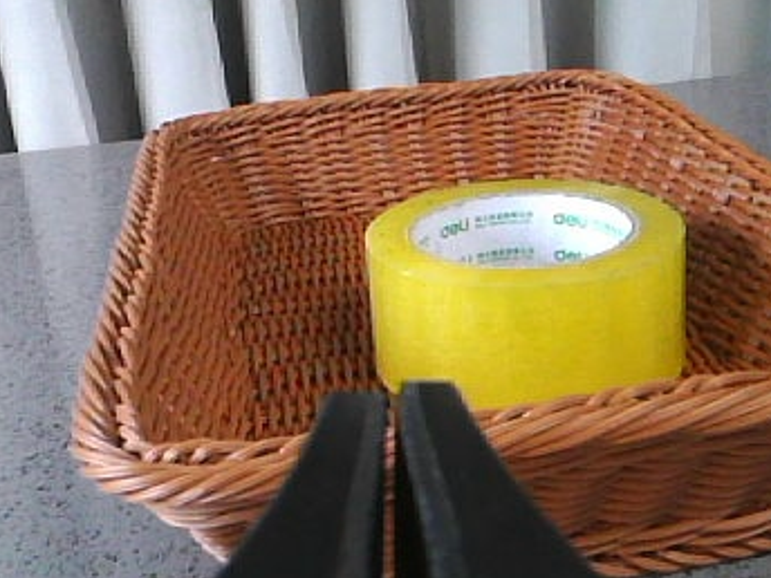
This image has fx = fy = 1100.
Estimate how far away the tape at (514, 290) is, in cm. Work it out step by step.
Actual span ~ 10.2 cm
Edges: (372, 303), (685, 279)
Span in the image = sqrt((685 - 372)**2 + (303 - 279)**2) = 314 px
Depth = focal length * actual span / span in the image = 1100 * 10.2 / 314 = 35.7 cm
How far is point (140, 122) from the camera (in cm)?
79.2
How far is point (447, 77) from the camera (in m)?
0.80
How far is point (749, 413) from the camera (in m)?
0.25
